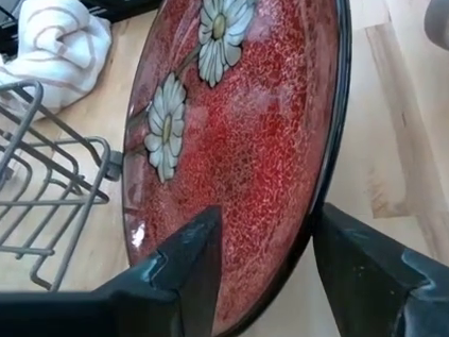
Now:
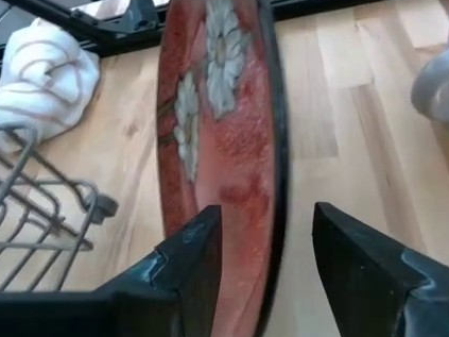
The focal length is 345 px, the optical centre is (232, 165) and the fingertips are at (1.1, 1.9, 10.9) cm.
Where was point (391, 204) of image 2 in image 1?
[406, 144]
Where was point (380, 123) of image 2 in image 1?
[396, 63]
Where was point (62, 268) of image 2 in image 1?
[83, 221]
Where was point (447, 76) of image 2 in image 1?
out of view
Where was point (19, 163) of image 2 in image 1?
[27, 119]
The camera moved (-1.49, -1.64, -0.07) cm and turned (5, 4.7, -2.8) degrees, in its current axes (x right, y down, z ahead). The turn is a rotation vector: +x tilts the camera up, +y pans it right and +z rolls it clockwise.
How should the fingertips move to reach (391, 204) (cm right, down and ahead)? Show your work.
Same point in image 1: (406, 144)
Lens distortion: small
Corrected for the turn = (406, 144) rotated by (-5, -4.7, 2.8) degrees = (372, 182)
Shift in y = 182 - 204 = -22 px
Pixels from centre = 182 - 165 = 17 px
Depth = (focal length * move down - pixels from centre * move ahead) / shift = (345 * (-1.64) - 17 * (-0.07)) / (-22) = (-565.8 - (-1.19)) / (-22) = -564.61 / (-22) = 25.7 cm
Right of the camera = (x - centre x) * depth / focal length = (391 - 232) * 25.7 / 345 = 11.8 cm
Down from the camera = (y - centre y) * depth / focal length = (204 - 165) * 25.7 / 345 = 2.9 cm
From the fingertips = (right, down, depth) - fingertips = (11.8, 2.9, 25.7) - (1.1, 1.9, 10.9) = (10.7, 1.0, 14.8) cm
Would closing now pinch that exact spot? no
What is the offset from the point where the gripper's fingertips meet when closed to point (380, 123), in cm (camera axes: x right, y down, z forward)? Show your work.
Same point in image 1: (396, 63)
Lens distortion: small
Corrected for the turn = (396, 63) rotated by (-5, -4.7, 2.8) degrees = (363, 105)
Shift in y = 105 - 123 = -18 px
Pixels from centre = 105 - 165 = -60 px
Depth = (focal length * move down - pixels from centre * move ahead) / shift = (345 * (-1.64) - (-60) * (-0.07)) / (-18) = (-565.8 - 4.2) / (-18) = -570 / (-18) = 31.7 cm
Right of the camera = (x - centre x) * depth / focal length = (380 - 232) * 31.7 / 345 = 13.6 cm
Down from the camera = (y - centre y) * depth / focal length = (123 - 165) * 31.7 / 345 = -3.9 cm
From the fingertips = (right, down, depth) - fingertips = (13.6, -3.9, 31.7) - (1.1, 1.9, 10.9) = (12.5, -5.8, 20.8) cm
Would closing now pinch that exact spot? no
